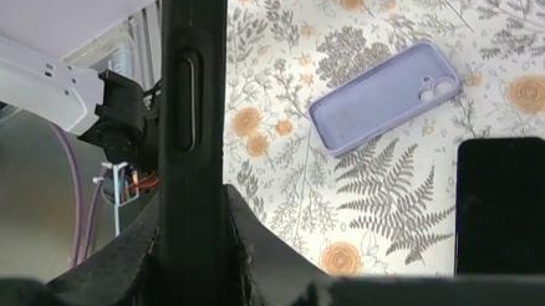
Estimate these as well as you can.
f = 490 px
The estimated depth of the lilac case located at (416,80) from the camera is 513 millimetres.
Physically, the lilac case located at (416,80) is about 151 millimetres in length.
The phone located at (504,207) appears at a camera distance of 412 millimetres.
